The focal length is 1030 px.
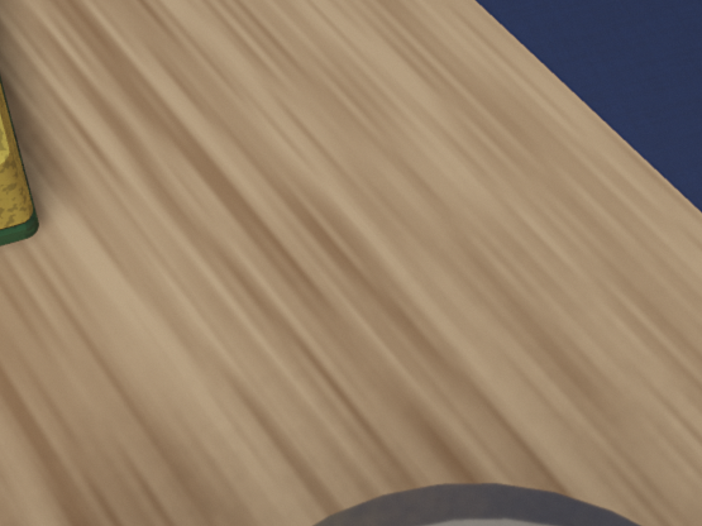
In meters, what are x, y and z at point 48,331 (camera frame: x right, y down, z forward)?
(-0.068, 0.016, 0.229)

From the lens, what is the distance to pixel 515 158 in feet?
0.850

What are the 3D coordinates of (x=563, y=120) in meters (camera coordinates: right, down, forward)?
(0.054, -0.036, 0.265)

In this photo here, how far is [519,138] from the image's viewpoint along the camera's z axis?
26.2 cm

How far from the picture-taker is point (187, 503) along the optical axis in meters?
0.212

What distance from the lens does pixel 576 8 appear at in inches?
11.22

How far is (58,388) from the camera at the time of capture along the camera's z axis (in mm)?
222

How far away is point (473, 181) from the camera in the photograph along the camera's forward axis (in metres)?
0.255

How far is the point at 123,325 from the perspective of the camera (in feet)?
0.757

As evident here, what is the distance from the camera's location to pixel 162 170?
0.826ft

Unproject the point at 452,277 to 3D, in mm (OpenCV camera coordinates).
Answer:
(23, 3, 242)

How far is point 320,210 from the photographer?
24.8 centimetres
